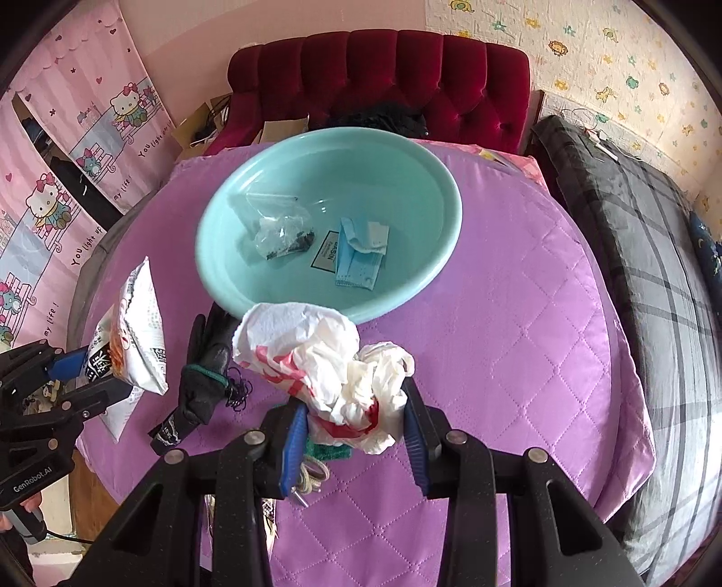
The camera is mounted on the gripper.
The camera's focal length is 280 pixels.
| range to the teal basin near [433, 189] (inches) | 10.1 |
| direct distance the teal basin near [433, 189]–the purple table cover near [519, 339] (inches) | 7.1 |
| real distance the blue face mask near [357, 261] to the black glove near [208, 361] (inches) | 7.6 |
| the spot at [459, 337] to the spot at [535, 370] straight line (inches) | 3.6 |
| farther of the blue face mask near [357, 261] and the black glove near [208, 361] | blue face mask |
